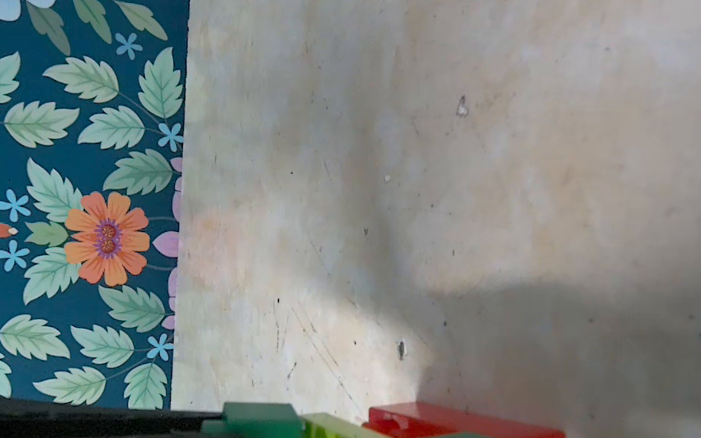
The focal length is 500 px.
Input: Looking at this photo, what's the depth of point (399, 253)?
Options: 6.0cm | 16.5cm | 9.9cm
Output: 16.5cm
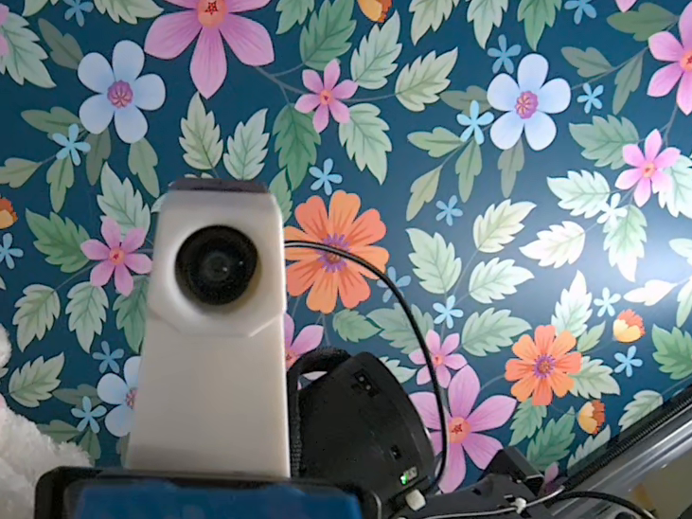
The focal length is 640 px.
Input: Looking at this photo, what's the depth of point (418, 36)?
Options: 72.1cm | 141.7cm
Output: 72.1cm
